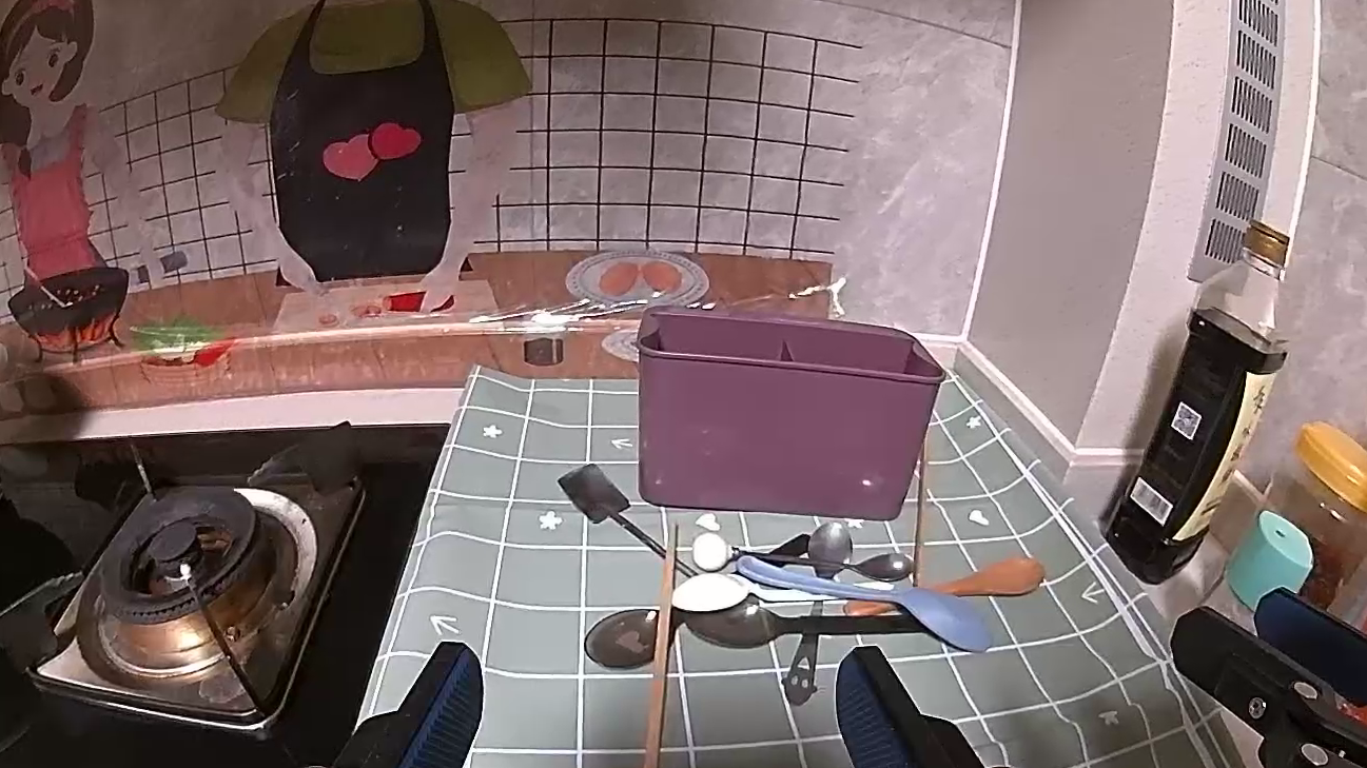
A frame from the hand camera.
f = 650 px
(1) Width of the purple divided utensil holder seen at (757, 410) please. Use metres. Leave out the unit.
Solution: 0.180
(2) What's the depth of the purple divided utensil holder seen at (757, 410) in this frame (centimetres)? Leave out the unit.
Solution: 38.1
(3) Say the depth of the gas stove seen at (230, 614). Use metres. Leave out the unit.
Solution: 0.298
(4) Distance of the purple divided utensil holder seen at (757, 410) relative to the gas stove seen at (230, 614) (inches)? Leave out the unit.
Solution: 12.9
